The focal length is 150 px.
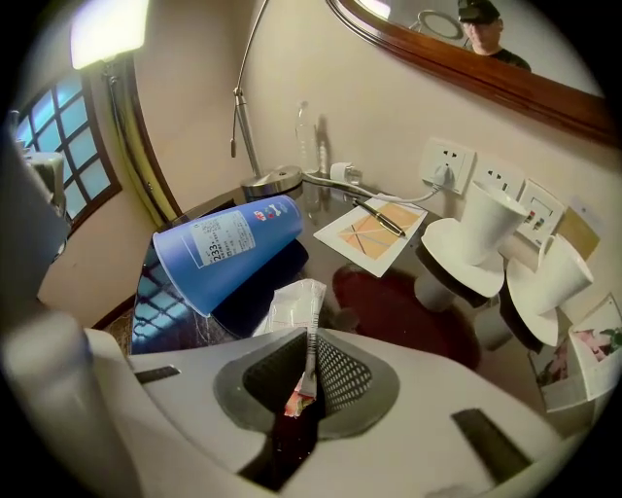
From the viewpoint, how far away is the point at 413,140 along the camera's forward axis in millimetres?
232

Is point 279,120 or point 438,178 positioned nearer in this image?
point 438,178

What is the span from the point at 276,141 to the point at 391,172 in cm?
52.6

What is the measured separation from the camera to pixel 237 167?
86.8 cm

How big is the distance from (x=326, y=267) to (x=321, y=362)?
15.3cm

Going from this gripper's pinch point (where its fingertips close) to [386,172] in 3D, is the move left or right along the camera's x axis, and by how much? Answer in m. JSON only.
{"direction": "right", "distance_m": 0.188}

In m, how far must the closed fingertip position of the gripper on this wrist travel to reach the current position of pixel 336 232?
0.211

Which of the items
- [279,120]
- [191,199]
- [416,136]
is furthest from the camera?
[191,199]

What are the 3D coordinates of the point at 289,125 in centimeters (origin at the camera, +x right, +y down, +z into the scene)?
(-9.0, -49.0, 46.9)

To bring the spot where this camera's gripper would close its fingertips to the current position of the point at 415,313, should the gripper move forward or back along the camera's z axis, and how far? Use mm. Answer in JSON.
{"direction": "forward", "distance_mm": 57}

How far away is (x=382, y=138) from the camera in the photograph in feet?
0.913

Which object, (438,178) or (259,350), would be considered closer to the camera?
(259,350)

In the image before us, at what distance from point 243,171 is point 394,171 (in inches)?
38.50

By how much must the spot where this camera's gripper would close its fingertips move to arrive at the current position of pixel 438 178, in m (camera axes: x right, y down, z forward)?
(0.270, -0.203, 0.123)

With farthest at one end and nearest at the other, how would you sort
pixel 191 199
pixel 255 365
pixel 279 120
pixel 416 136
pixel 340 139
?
1. pixel 191 199
2. pixel 279 120
3. pixel 340 139
4. pixel 416 136
5. pixel 255 365

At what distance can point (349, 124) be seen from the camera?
0.316m

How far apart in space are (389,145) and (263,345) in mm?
418

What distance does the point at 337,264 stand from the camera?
0.237 m

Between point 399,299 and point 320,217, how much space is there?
0.767 feet

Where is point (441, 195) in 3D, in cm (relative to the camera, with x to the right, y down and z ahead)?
(27.4, -11.6, 24.0)

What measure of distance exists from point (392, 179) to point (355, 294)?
0.290 metres

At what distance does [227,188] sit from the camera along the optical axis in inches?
34.75

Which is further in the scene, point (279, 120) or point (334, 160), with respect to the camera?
point (279, 120)

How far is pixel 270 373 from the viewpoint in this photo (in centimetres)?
6.5

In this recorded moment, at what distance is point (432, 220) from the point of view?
0.871ft

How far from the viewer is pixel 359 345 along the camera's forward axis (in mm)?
77

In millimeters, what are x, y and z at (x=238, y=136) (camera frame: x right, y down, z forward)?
(-483, -750, 758)
